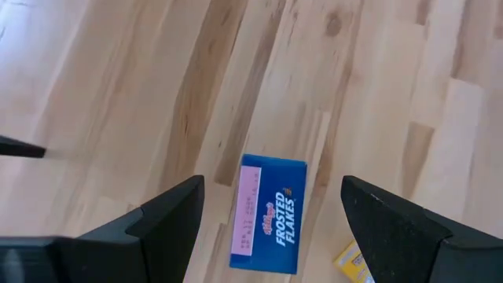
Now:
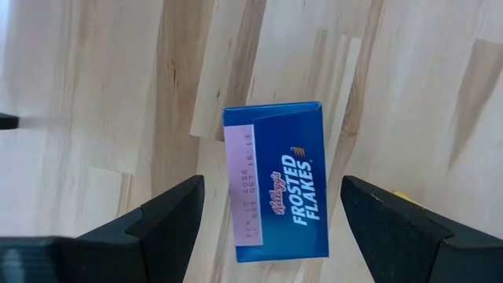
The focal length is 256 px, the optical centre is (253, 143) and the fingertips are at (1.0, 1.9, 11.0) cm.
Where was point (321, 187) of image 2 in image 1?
[298, 220]
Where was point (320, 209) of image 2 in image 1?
[295, 235]
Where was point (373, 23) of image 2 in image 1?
[339, 102]
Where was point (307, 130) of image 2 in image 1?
[295, 177]
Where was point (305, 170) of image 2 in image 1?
[289, 205]
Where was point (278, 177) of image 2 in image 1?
[271, 207]
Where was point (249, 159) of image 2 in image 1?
[254, 191]
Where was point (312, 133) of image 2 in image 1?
[298, 180]
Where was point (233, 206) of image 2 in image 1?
[235, 222]
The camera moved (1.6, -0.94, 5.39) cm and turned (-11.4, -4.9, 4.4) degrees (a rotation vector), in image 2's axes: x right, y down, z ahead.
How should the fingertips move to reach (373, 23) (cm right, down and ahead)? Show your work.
In image 1: (339, 102)
Lens distortion: small, but the point shifts too little to triangulate reliably
Depth by eye ≈ 21.7 cm
Right of the camera ≈ 10.4 cm
Down from the camera ≈ -10.4 cm
From the fingertips = (right, down, depth) - fingertips = (10.4, -10.4, 21.7) - (1.0, 1.9, 11.0) = (9.4, -12.3, 10.7) cm
Between the fingers? no
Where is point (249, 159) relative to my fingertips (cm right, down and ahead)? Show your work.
In image 1: (254, 191)
Lens distortion: small
Corrected for the turn = (254, 191) rotated by (11.4, 4.9, -4.4) degrees = (277, 139)
Parallax in x = 277 - 249 = 28 px
Pixels from centre = 277 - 253 = 24 px
Depth = (focal length * move right - pixels from centre * move ahead) / parallax = (256 * 1.6 - 24 * 5.39) / 28 = (409.6 - 129.36) / 28 = 280.24 / 28 = 10.0 cm
Right of the camera = (x - centre x) * depth / focal length = (249 - 253) * 10.0 / 256 = -0.2 cm
Down from the camera = (y - centre y) * depth / focal length = (159 - 143) * 10.0 / 256 = 0.6 cm
From the fingertips = (right, down, depth) - fingertips = (-0.2, 0.6, 10.0) - (1.0, 1.9, 11.0) = (-1.2, -1.3, -1.0) cm
Between the fingers? maybe
